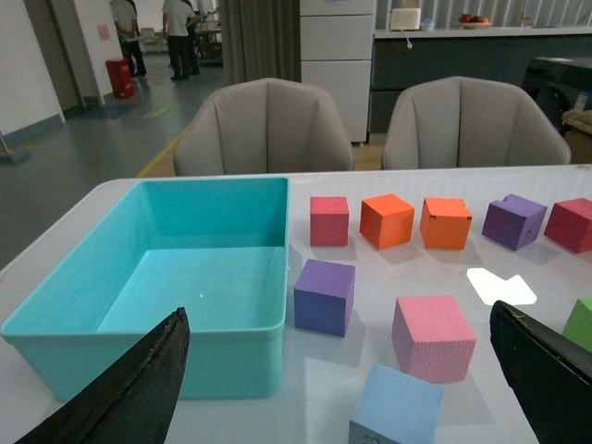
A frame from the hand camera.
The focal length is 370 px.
Which way would a fan aimed from the purple cube located at x=324, y=289 at the green block located at x=578, y=327 push the air, left or right as seen by the camera?
right

If a detector's box for the purple cube located at x=324, y=289 landed squarely on the green block located at x=578, y=327, is the box displaced to the right or left of where it belongs?
right

